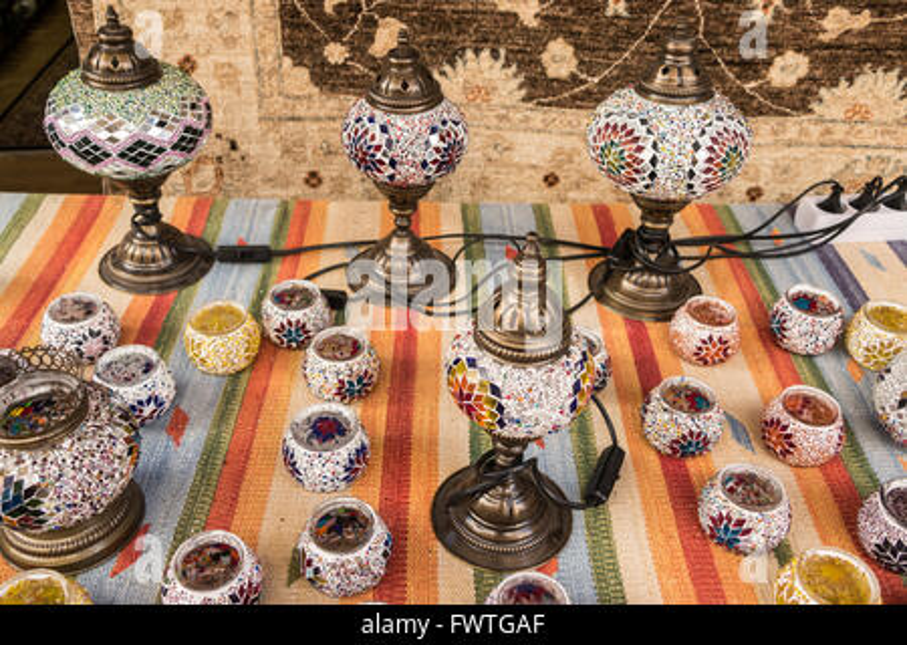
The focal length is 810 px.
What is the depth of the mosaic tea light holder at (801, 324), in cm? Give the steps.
Edges: (768, 320), (844, 320)
Physical size ≈ 10.6 cm
Size in the image = 844 − 768 = 76 px
Depth = focal length × physical size ÷ size in the image = 810 × 10.6 ÷ 76 = 113.0 cm
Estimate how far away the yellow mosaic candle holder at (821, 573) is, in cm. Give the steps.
Edges: (773, 586), (880, 586)
Physical size ≈ 10.0 cm
Size in the image = 880 − 773 = 107 px
Depth = focal length × physical size ÷ size in the image = 810 × 10.0 ÷ 107 = 75.7 cm
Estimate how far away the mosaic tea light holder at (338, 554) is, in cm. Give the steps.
Edges: (344, 497), (344, 597)
Physical size ≈ 9.8 cm
Size in the image = 597 − 497 = 100 px
Depth = focal length × physical size ÷ size in the image = 810 × 9.8 ÷ 100 = 79.4 cm
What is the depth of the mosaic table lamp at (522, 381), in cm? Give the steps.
Edges: (530, 233), (499, 572)
Physical size ≈ 30.6 cm
Size in the image = √((530 − 499)² + (572 − 233)²) = 340 px
Depth = focal length × physical size ÷ size in the image = 810 × 30.6 ÷ 340 = 72.9 cm
